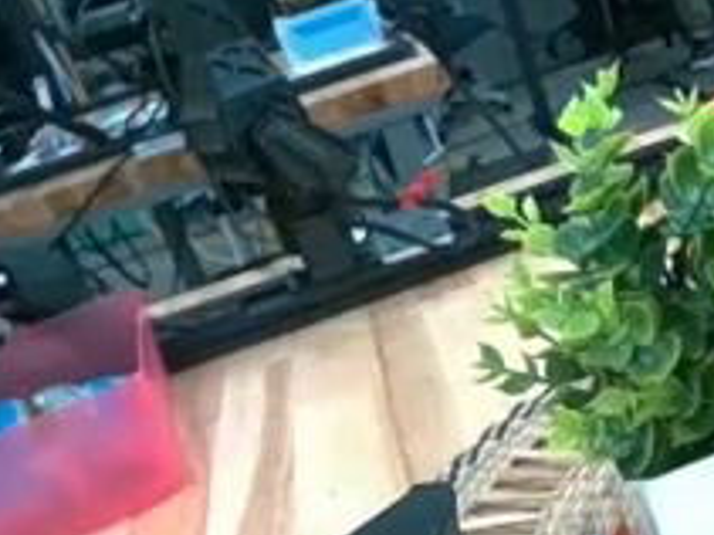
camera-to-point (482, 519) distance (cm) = 44
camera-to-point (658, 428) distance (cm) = 29
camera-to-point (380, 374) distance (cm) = 64
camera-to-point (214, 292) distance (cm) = 85
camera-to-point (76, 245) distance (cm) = 180
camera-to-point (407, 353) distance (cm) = 65
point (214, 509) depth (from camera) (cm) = 55
